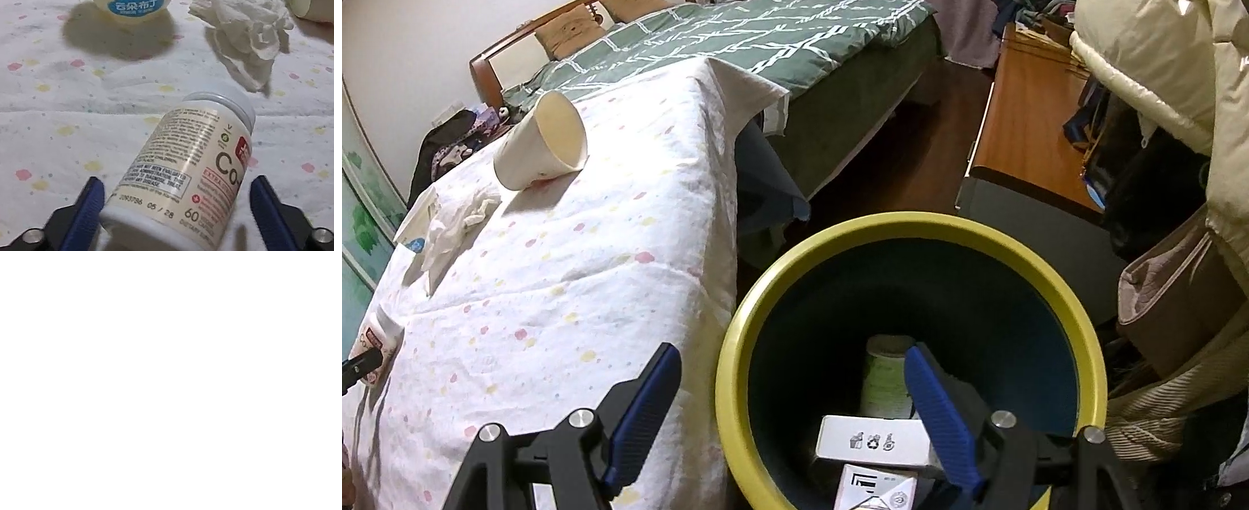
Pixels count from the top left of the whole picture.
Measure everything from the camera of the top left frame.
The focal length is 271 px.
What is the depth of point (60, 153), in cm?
13.8
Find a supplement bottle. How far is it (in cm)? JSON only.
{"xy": [183, 177], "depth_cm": 9.2}
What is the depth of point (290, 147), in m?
0.161
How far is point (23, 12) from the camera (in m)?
0.210
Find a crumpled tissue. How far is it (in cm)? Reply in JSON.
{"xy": [248, 32], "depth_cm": 19.0}
